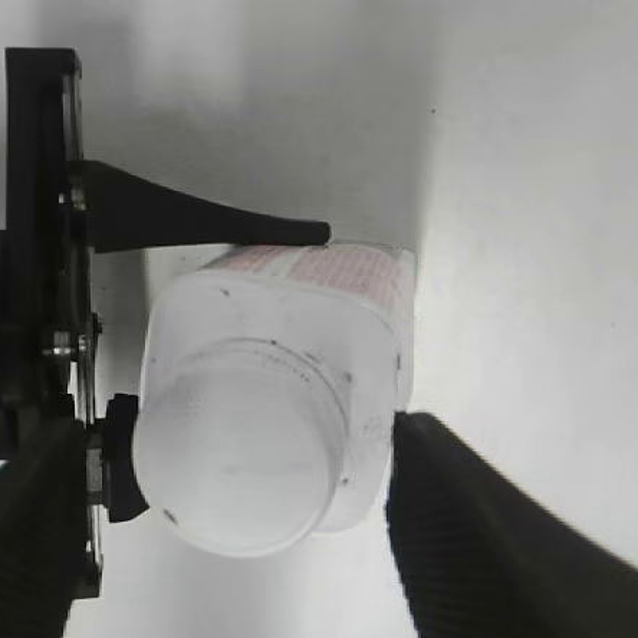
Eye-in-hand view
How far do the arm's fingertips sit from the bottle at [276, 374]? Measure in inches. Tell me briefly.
Measured from the fingertips, the bottle at [276, 374] is 0.7 in away.

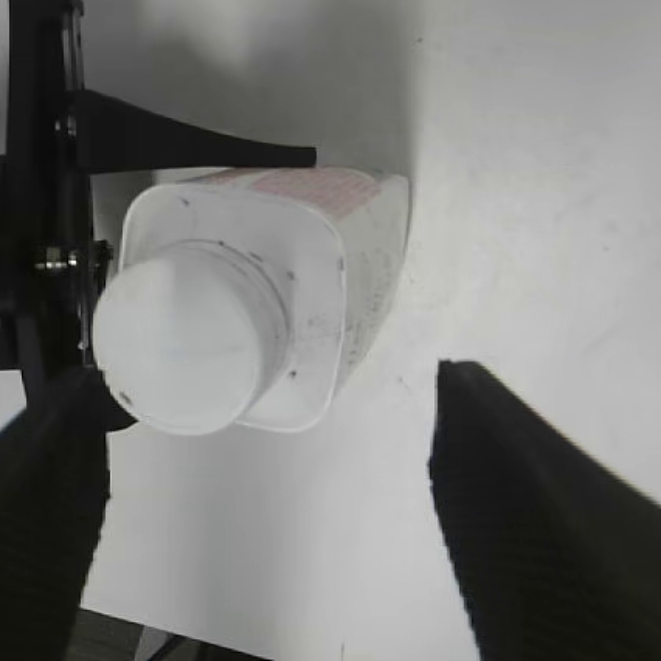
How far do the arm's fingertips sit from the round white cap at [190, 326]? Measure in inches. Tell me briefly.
Measured from the fingertips, the round white cap at [190, 326] is 1.1 in away.

